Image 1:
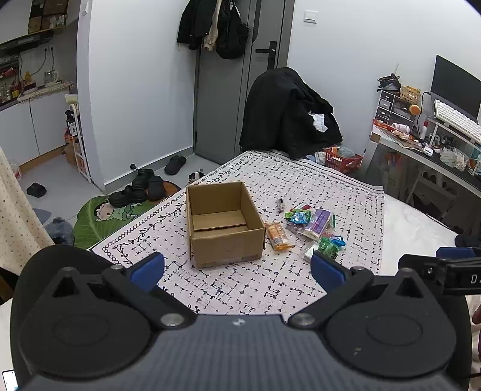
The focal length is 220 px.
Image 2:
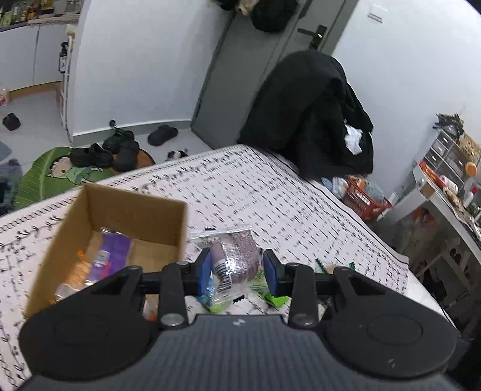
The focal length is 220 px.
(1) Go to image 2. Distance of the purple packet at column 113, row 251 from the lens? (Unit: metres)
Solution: Close to 0.244 m.
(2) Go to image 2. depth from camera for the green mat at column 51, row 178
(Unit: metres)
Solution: I'd estimate 0.797 m.
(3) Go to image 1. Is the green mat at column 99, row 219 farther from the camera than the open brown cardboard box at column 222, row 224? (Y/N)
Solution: Y
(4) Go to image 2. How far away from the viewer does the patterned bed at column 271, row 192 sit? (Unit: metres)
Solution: I'd say 0.514 m.
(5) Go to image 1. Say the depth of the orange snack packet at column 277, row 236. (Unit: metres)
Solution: The camera is 0.522 m from the orange snack packet at column 277, row 236.
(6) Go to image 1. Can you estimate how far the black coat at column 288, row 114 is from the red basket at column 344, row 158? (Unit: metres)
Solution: Approximately 0.300 m.
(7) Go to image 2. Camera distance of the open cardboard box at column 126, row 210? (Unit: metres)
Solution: Roughly 0.274 m.
